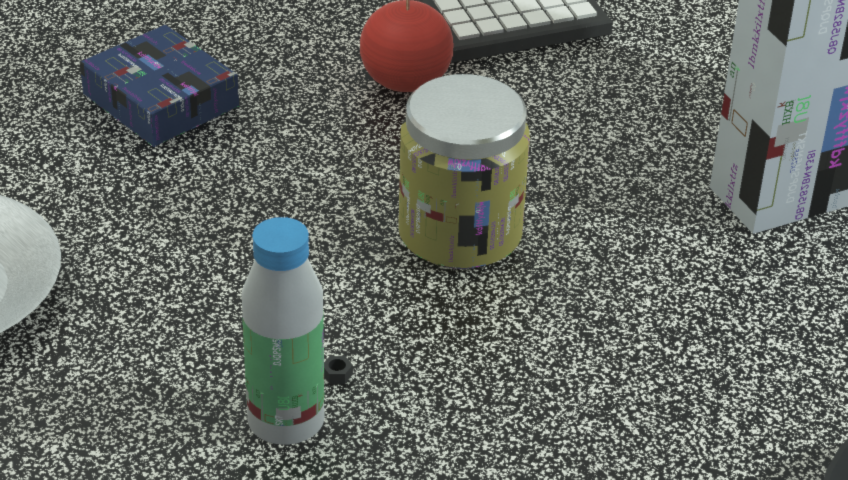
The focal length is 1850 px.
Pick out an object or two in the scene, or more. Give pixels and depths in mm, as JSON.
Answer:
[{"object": "jar", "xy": [463, 171], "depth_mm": 1132}, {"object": "bottle", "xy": [283, 335], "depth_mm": 1010}]

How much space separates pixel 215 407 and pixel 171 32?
362mm

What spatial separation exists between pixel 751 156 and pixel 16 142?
50.1cm

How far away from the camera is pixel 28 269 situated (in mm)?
1160

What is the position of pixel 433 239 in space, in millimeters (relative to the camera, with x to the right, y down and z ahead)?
(6, 0, 1171)

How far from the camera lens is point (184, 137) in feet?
4.236

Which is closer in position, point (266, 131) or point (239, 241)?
point (239, 241)

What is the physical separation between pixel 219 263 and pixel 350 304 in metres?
0.093

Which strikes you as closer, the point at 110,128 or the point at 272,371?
the point at 272,371

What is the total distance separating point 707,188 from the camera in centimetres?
126.2

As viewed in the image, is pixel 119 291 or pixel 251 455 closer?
pixel 251 455

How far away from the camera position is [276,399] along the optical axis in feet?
3.416

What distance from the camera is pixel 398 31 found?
1.300 metres

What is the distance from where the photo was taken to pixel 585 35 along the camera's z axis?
1.397m

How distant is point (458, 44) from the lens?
1.366 meters

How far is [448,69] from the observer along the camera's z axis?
136.5 cm

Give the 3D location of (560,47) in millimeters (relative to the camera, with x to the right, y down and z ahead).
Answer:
(103, -145, 1392)

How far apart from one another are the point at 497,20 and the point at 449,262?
277 millimetres
